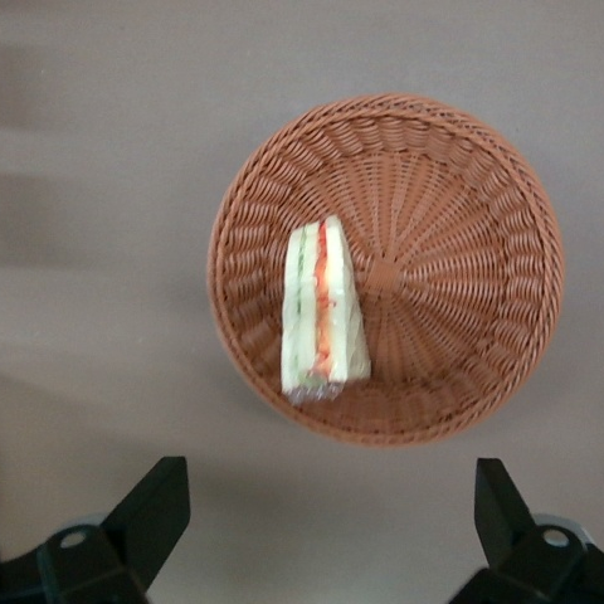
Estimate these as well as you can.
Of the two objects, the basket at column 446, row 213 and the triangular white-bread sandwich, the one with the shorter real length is the triangular white-bread sandwich.
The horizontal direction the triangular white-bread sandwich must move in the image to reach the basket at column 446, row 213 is right.
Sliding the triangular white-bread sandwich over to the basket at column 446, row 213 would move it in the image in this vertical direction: up.
